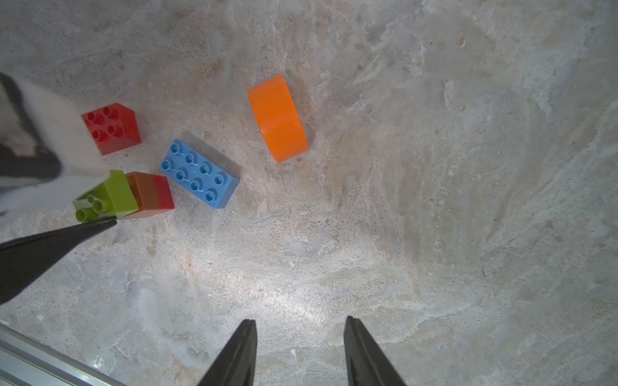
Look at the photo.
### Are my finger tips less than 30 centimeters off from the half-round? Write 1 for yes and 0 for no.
1

